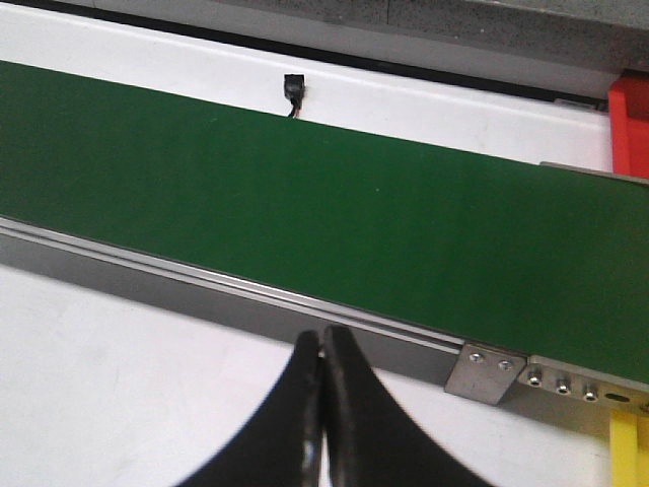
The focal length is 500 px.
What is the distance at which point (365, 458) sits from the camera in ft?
0.216

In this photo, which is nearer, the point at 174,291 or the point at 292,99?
the point at 174,291

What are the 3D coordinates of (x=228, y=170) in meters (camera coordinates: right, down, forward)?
(-0.066, -0.043, 0.357)

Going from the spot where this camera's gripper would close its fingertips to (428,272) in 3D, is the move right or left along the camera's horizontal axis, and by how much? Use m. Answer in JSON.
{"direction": "right", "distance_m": 0.062}

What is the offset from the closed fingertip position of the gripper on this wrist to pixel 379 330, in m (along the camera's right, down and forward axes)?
(0.031, 0.026, 0.176)

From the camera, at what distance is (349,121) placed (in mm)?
495

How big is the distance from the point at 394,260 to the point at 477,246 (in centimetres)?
5.3

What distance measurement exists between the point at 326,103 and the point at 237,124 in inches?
5.89

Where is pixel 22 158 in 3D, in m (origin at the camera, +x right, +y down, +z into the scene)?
(-0.218, -0.053, 0.368)

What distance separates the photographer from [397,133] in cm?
48.2

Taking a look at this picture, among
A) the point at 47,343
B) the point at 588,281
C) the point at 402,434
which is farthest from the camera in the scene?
the point at 47,343

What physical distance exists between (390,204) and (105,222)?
189 mm

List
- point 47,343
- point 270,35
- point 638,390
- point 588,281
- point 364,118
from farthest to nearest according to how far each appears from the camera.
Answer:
point 270,35, point 364,118, point 47,343, point 588,281, point 638,390

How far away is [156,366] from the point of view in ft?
1.127

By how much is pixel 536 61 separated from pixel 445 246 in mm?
276

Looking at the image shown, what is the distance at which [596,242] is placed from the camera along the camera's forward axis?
0.315 meters

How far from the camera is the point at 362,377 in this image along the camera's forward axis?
3.50 inches

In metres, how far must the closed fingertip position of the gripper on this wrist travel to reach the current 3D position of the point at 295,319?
0.204

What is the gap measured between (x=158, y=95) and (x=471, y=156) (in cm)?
25.2

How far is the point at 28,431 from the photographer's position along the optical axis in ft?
1.043

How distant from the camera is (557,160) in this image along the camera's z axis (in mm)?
457

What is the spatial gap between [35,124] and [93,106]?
0.146 ft

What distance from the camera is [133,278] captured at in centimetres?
34.5

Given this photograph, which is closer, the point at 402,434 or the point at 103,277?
the point at 402,434

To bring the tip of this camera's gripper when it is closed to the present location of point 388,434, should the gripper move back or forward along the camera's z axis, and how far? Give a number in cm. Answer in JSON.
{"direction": "back", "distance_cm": 4.5}

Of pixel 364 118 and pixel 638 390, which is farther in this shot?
pixel 364 118

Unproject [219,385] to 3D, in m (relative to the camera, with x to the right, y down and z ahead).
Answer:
(-0.068, 0.103, 0.335)
